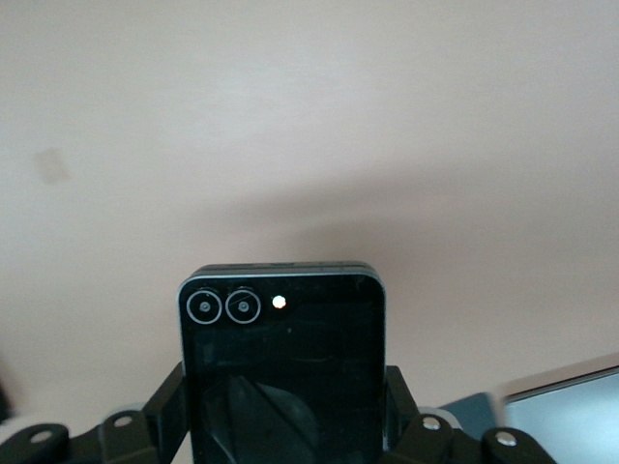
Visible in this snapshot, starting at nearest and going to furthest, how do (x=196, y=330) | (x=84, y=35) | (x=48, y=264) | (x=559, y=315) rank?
1. (x=196, y=330)
2. (x=84, y=35)
3. (x=48, y=264)
4. (x=559, y=315)

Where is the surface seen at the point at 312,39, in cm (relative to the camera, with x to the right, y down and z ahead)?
(0.0, -16.9, 32.0)

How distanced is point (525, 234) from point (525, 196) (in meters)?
0.038

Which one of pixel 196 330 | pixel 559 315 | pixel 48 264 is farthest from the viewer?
pixel 559 315

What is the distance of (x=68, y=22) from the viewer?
311 mm

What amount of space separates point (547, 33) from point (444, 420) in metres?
0.357

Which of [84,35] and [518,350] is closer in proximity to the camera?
[84,35]

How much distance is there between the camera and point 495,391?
407 mm

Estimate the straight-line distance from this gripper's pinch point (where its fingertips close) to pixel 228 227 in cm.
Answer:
21.6

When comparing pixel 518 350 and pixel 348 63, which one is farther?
pixel 518 350

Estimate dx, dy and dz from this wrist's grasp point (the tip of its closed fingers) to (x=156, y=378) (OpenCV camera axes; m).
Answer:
(-0.154, 0.087, 0.226)

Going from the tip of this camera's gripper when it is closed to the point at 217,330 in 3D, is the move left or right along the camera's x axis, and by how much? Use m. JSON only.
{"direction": "left", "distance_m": 0.022}

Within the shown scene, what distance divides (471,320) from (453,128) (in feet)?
0.639

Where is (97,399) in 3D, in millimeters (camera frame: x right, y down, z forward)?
(-228, 173, 394)

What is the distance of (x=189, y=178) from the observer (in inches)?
13.56

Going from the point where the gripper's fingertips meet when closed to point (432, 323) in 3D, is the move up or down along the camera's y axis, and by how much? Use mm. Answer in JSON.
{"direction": "down", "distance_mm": 27}

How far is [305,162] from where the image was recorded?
344 millimetres

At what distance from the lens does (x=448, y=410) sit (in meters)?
0.409

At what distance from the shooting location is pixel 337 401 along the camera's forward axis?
12.8 cm

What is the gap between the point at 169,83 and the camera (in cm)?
32.5

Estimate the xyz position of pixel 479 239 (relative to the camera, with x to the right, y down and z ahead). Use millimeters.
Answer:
(163, 3, 366)

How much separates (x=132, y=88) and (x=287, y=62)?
0.449ft

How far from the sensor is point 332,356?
0.413ft

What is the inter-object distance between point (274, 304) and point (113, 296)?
1.012ft

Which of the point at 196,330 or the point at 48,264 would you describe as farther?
the point at 48,264

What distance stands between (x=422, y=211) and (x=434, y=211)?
0.012m

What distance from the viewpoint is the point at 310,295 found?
12.3 centimetres
